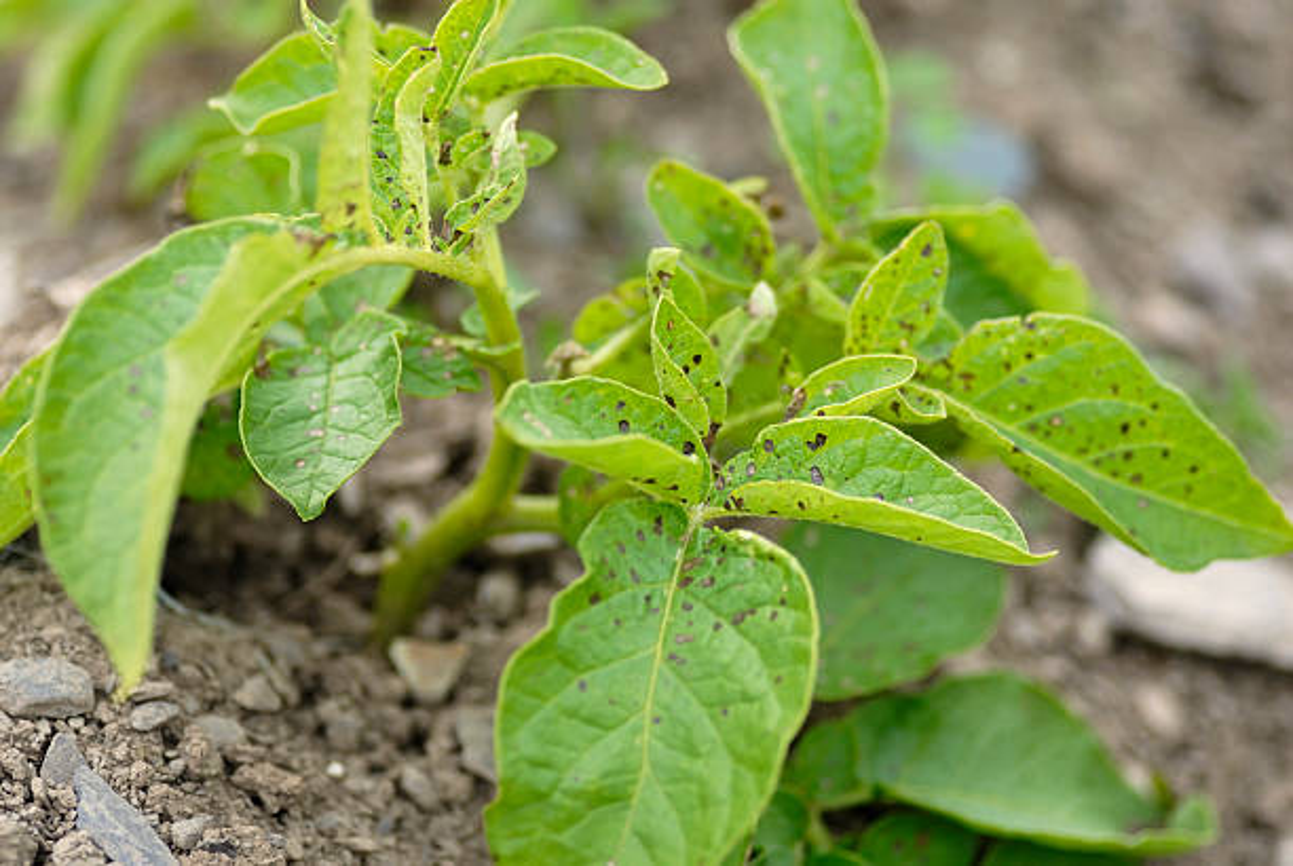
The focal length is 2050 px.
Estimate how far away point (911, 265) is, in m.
0.37
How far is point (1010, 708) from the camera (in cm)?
43.7
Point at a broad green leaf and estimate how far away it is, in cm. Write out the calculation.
Position in the image: (142, 410)
Edges: (75, 600), (214, 224)
Size in the image = √((214 - 75)² + (600 - 224)²) = 401 px
True size ≈ 5.9 cm
Distance from the camera = focal length × true size / size in the image = 2050 × 5.9 / 401 = 30.2 cm
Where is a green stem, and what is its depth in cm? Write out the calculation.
Position in the image: (482, 491)
Edges: (406, 630), (495, 233)
Size in the image = √((495 - 406)² + (630 - 233)²) = 407 px
True size ≈ 8.0 cm
Distance from the camera = focal length × true size / size in the image = 2050 × 8.0 / 407 = 40.3 cm
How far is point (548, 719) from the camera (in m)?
0.33
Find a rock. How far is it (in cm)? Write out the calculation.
Position in the image: (429, 668)
Edges: (391, 653), (457, 679)
Size in the image = √((457 - 391)² + (679 - 653)²) = 71 px
True size ≈ 1.4 cm
Distance from the camera = focal length × true size / size in the image = 2050 × 1.4 / 71 = 40.4 cm
